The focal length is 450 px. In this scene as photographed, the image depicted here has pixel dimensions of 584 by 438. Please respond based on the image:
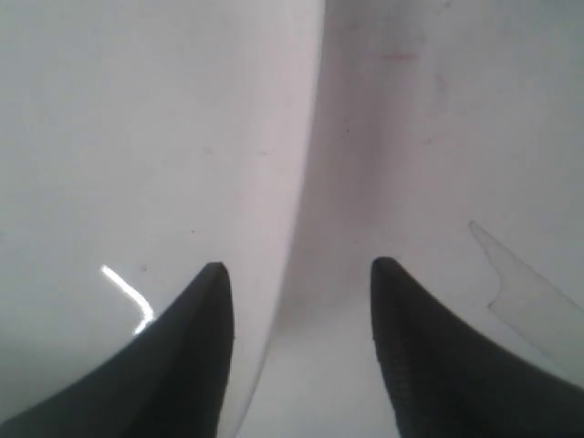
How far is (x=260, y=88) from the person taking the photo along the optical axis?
0.178 metres

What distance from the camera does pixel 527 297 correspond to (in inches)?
6.55

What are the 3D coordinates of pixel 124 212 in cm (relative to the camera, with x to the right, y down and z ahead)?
(-7.0, 0.5, 19.1)

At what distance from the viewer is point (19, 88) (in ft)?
0.641

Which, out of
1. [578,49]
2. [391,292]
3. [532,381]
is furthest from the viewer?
[578,49]

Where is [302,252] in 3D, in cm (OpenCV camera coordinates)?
(0.5, 2.1, 17.9)

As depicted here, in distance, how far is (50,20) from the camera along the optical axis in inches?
7.55

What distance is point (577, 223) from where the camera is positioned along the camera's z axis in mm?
162

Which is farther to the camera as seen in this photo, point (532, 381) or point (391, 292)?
point (391, 292)

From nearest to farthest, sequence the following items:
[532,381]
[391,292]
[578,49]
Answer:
[532,381] → [391,292] → [578,49]

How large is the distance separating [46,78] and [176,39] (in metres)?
0.060

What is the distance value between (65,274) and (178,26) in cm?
11.6

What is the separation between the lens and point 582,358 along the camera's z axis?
16.5 centimetres

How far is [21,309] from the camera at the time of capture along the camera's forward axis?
20.1 cm

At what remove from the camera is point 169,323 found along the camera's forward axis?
0.090 meters

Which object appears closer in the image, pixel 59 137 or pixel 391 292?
pixel 391 292

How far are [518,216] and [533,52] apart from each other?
0.192 feet

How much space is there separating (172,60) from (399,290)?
134mm

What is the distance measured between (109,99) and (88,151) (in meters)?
0.024

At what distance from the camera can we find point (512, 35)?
0.161m

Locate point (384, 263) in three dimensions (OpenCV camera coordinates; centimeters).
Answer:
(2.4, 1.6, 11.6)

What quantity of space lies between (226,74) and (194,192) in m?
0.050

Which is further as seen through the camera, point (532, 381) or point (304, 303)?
point (304, 303)
